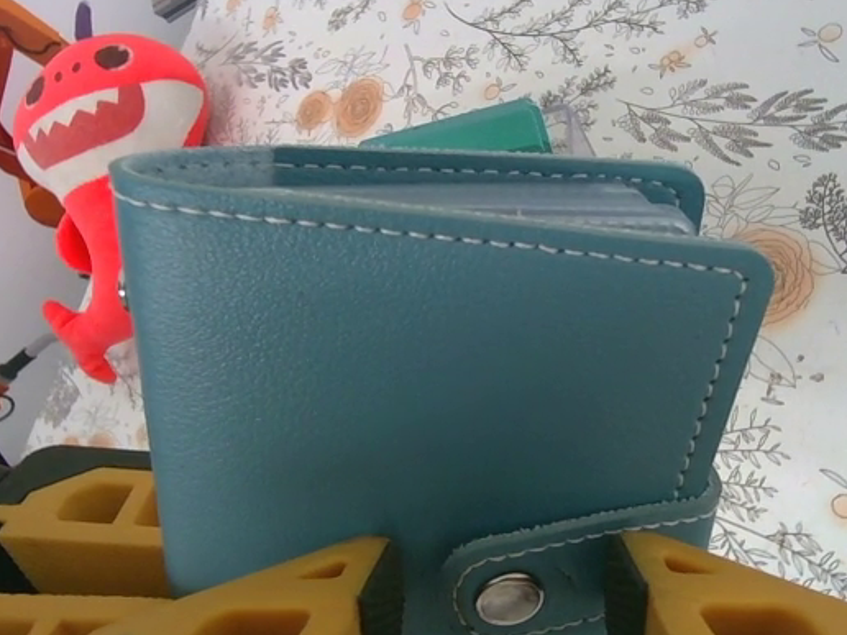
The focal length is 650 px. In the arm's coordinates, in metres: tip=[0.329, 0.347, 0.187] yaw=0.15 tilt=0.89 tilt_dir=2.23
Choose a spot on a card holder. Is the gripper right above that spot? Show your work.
Card holder: pixel (435, 384)
Going straight down, the gripper lands at: (504, 567)
Gap right in the image ≈ 0.004 m
Gap up in the image ≈ 0.022 m
Image right, in the arm's axes = (cos(yaw), sin(yaw)) = (cos(0.15), sin(0.15)) = (0.989, 0.149)
Image up, in the arm's axes = (-sin(yaw), cos(yaw)) = (-0.149, 0.989)
Move = gap right × image right + gap up × image up = 0.004 × (0.989, 0.149) + 0.022 × (-0.149, 0.989) = (0.001, 0.022) m
Target = tip + move = (0.329, 0.347) + (0.001, 0.022) = (0.330, 0.369) m
Length of the move = √(0.001² + 0.022²) = 0.022 m
Lined up (within 0.02 m)? 0.022 ≥ 0.02, so no
